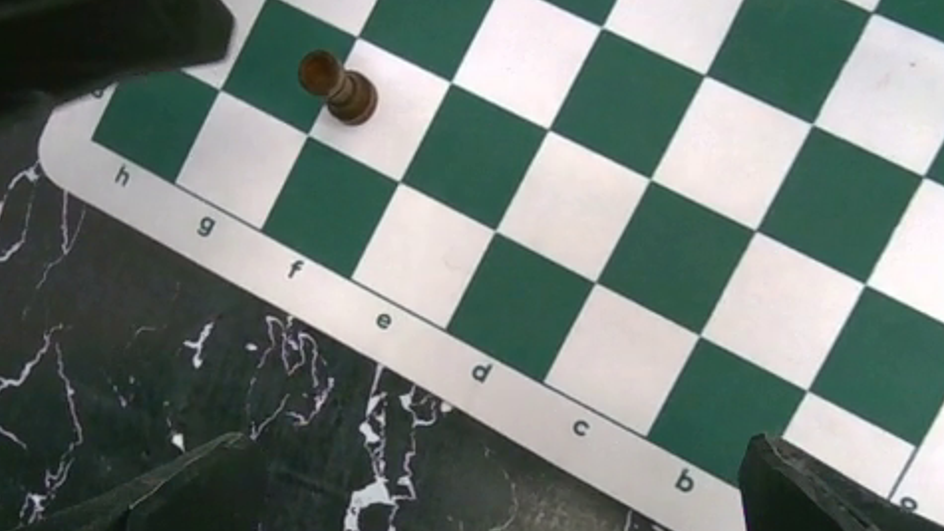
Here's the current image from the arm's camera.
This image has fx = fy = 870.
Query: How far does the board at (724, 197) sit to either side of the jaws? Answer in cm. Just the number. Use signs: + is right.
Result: 6.7
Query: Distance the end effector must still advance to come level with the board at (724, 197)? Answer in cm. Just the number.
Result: 12.8
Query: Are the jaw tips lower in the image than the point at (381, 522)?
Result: no
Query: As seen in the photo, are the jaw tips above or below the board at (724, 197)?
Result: below
